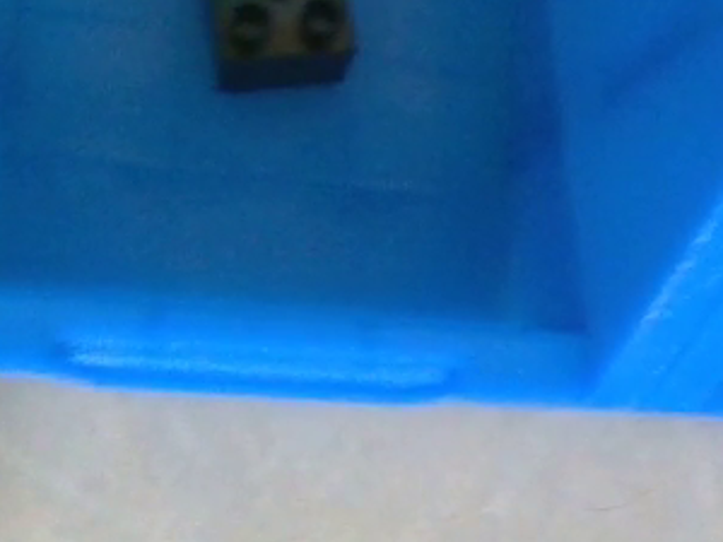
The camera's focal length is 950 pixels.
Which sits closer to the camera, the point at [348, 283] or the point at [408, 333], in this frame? The point at [408, 333]
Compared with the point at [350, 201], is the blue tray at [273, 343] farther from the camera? No
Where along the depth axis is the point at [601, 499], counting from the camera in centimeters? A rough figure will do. Around 24 cm
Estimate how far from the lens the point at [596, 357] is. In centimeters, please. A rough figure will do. Around 18 cm
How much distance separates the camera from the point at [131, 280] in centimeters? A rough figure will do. Around 23 cm
